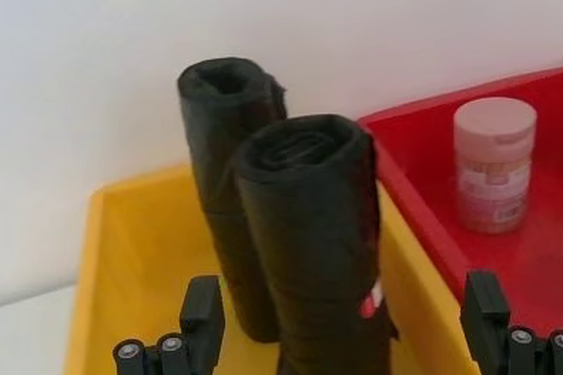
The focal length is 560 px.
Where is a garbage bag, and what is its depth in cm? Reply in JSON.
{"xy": [307, 167], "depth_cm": 18.2}
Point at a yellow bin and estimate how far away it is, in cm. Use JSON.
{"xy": [148, 241], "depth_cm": 39.6}
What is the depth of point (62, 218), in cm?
36.5
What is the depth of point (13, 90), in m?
0.314
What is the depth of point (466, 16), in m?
0.402
